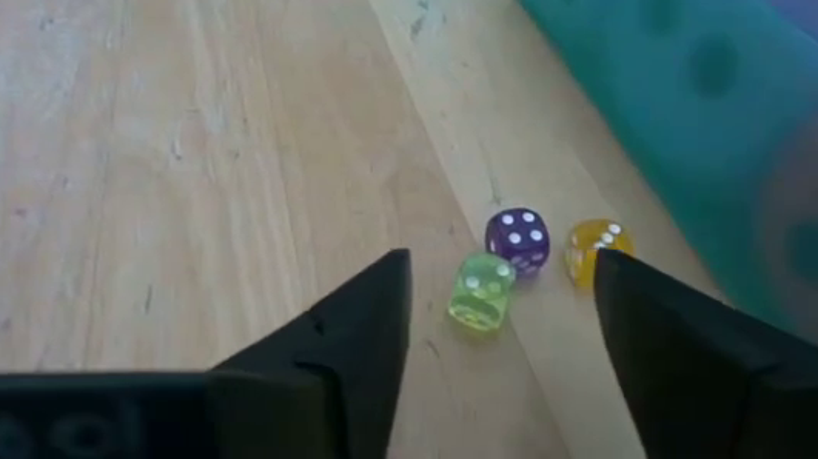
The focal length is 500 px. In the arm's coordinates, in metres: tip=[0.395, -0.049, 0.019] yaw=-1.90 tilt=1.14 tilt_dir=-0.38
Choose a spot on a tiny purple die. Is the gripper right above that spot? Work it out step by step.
Tiny purple die: pixel (518, 241)
Where the gripper would land: (497, 295)
Gap right in the image: about 0.006 m
Gap up in the image: about 0.016 m
Image right, in the arm's axes = (cos(yaw), sin(yaw)) = (cos(-1.90), sin(-1.90)) = (-0.323, -0.946)
Image up, in the arm's axes = (-sin(yaw), cos(yaw)) = (0.946, -0.323)
Move = gap right * image right + gap up * image up = 0.006 * (-0.323, -0.946) + 0.016 * (0.946, -0.323) = (0.013, -0.011) m
Goal = tip + move = (0.395, -0.049) + (0.013, -0.011) = (0.408, -0.060) m
Distance to move = sqrt(0.013^2 + (-0.011)^2) = 0.017 m
Lined up (within 0.02 m)? 0.017 < 0.02, so yes
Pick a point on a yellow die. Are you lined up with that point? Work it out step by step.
Yellow die: pixel (596, 234)
Where the gripper would land: (497, 295)
Gap right in the image: about 0.028 m
Gap up in the image: about 0.020 m
Image right, in the arm's axes = (cos(yaw), sin(yaw)) = (cos(-1.90), sin(-1.90)) = (-0.323, -0.946)
Image up, in the arm's axes = (-sin(yaw), cos(yaw)) = (0.946, -0.323)
Move = gap right * image right + gap up * image up = 0.028 * (-0.323, -0.946) + 0.020 * (0.946, -0.323) = (0.010, -0.033) m
Goal = tip + move = (0.395, -0.049) + (0.010, -0.033) = (0.405, -0.082) m
Distance to move = sqrt(0.010^2 + (-0.033)^2) = 0.034 m
Lined up (within 0.02 m)? 0.034 >= 0.02, so no
